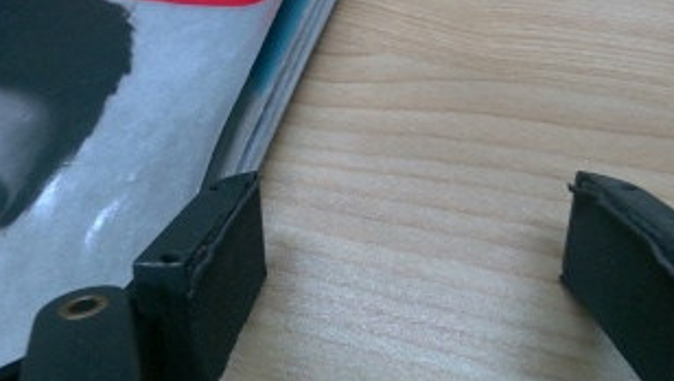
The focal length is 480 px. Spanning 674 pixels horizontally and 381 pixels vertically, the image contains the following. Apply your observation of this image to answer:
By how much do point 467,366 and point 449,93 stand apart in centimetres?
7.0

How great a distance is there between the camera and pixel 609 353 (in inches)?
3.73

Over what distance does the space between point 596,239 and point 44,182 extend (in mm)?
124

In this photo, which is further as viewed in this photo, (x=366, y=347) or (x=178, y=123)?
(x=178, y=123)

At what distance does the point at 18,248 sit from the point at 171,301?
0.231 feet

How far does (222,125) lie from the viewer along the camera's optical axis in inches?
4.94

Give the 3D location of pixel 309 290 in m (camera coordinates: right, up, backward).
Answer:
(-0.006, -0.022, -0.106)

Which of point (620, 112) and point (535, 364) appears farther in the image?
point (620, 112)

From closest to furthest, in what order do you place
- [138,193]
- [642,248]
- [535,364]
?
[642,248] < [535,364] < [138,193]

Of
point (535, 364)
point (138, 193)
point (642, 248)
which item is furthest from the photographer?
point (138, 193)

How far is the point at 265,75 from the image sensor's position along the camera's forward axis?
0.436 ft

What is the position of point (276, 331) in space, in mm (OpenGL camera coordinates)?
(-12, -30, -102)

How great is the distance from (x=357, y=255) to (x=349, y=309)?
0.041ft

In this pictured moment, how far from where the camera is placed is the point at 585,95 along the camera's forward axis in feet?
0.41

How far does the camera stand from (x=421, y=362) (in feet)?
0.32

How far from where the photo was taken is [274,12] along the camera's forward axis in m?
0.14

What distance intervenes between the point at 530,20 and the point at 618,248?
0.296ft

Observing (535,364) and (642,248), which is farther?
(535,364)

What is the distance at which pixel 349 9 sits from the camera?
14.4 centimetres

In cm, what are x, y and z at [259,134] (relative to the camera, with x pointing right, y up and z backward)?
(-2.0, 1.5, -12.5)

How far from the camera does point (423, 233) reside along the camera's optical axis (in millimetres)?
109

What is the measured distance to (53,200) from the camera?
0.12 m

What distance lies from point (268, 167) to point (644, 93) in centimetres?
10.3
